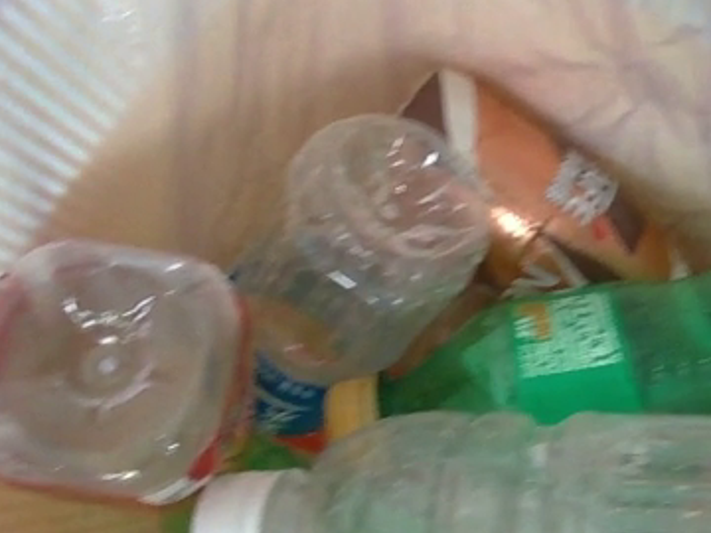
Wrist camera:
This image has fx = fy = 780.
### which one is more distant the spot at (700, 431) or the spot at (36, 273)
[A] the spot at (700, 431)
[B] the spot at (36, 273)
B

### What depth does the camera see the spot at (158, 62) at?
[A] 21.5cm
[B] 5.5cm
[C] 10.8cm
A

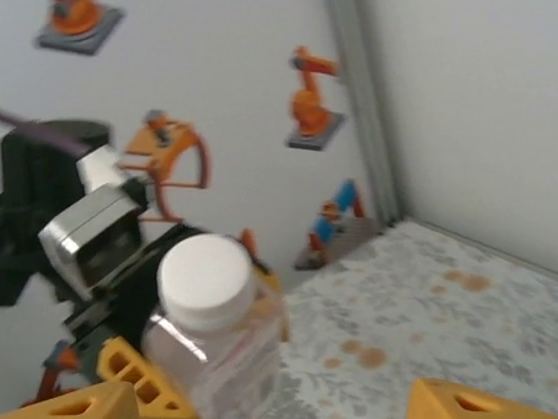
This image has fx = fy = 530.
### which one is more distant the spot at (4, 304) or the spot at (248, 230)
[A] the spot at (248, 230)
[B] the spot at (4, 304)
A

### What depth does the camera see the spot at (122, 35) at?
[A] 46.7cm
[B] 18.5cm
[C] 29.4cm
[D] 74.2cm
D

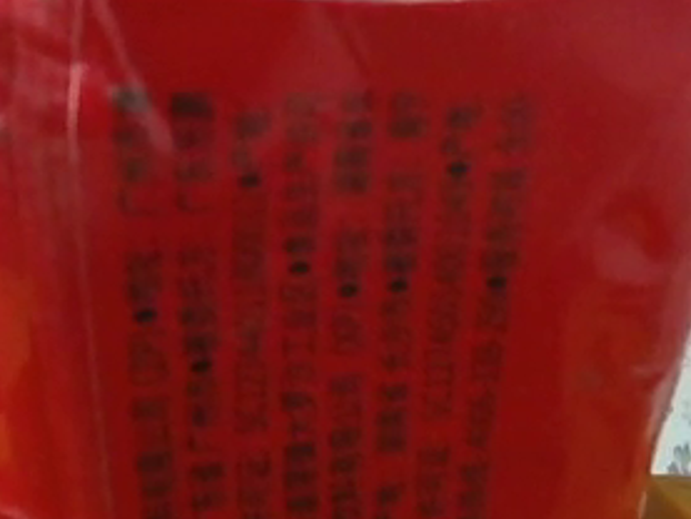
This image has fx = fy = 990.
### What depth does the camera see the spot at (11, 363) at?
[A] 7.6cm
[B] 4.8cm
B

